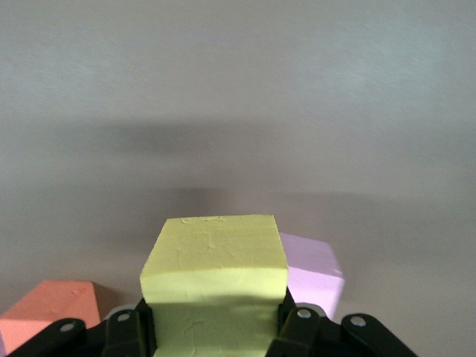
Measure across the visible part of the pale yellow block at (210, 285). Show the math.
Real span ≈ 5.8 cm
Endpoints: (141, 285), (285, 285)
Apparent span = 285 − 141 = 144 px
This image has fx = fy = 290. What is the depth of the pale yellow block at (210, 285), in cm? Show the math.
Depth = focal length × real span ÷ apparent span = 290 × 5.8 ÷ 144 = 11.7 cm
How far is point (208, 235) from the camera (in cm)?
13.8
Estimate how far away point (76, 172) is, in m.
0.289
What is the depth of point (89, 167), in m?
0.287
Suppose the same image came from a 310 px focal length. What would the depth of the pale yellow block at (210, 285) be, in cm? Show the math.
Depth = focal length × real span ÷ apparent span = 310 × 5.8 ÷ 144 = 12.5 cm
